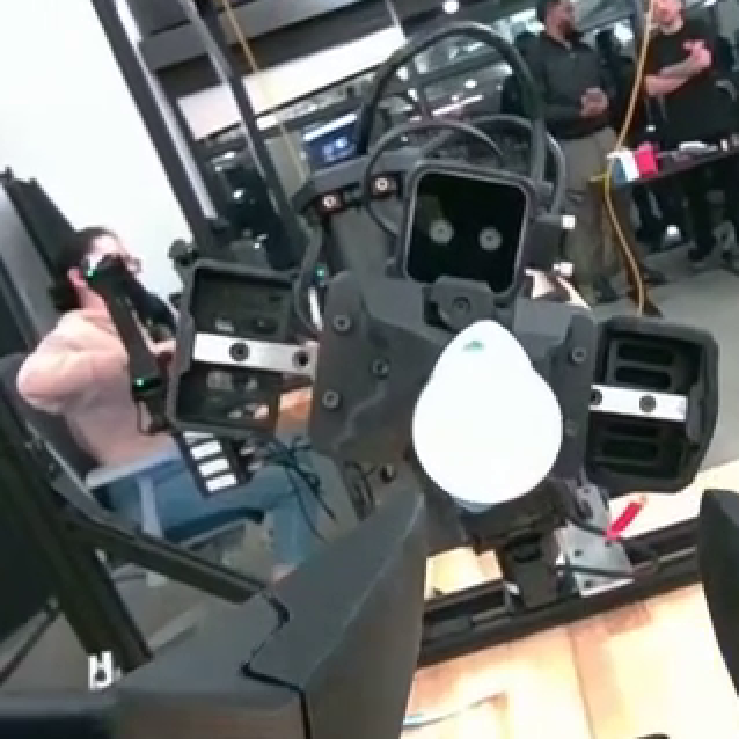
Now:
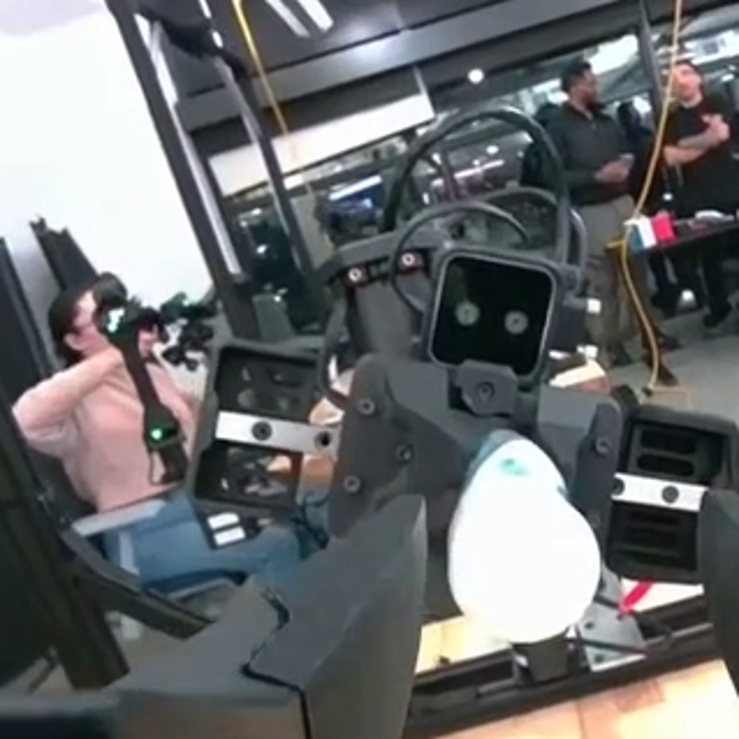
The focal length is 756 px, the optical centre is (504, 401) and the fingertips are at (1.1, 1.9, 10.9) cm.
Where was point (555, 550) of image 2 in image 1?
[527, 446]
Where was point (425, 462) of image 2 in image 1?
[402, 375]
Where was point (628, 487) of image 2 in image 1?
[606, 398]
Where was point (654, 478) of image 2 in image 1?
[631, 389]
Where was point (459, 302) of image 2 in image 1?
[433, 221]
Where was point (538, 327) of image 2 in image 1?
[513, 243]
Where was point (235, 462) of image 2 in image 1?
[216, 388]
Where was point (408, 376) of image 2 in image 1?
[383, 292]
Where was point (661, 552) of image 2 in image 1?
[640, 463]
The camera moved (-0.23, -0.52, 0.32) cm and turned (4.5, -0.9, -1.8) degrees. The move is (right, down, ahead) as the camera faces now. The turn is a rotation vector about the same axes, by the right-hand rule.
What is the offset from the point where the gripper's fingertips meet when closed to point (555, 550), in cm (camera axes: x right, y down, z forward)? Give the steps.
Same point in image 1: (527, 446)
Lens distortion: small
Without the rotation = (527, 446) rotated by (-4.5, 0.9, 1.8) degrees = (537, 507)
Parallax in y = 507 - 550 = -43 px
Pixels from centre = 507 - 401 = 106 px
Depth = (focal length * move down - pixels from centre * move ahead) / parallax = (756 * (-0.52) - 106 * 0.32) / (-43) = (-393.12 - 33.92) / (-43) = -427.04 / (-43) = 9.9 cm
Right of the camera = (x - centre x) * depth / focal length = (555 - 504) * 9.9 / 756 = 0.7 cm
Down from the camera = (y - centre y) * depth / focal length = (550 - 401) * 9.9 / 756 = 2.0 cm
Offset = (right, down, depth) - fingertips = (0.7, 2.0, 9.9) - (1.1, 1.9, 10.9) = (-0.4, 0.1, -1.0) cm
Between the fingers? yes
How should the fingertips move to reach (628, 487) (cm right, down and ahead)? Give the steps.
Same point in image 1: (606, 398)
Lens distortion: small, but the point shifts too little to triangulate reliably
Depth ≈ 27.1 cm
Right of the camera = (x - centre x) * depth / focal length = (628 - 504) * 27.1 / 756 = 4.4 cm
Down from the camera = (y - centre y) * depth / focal length = (487 - 401) * 27.1 / 756 = 3.1 cm
Offset = (right, down, depth) - fingertips = (4.4, 3.1, 27.1) - (1.1, 1.9, 10.9) = (3.3, 1.2, 16.2) cm
Between the fingers? no
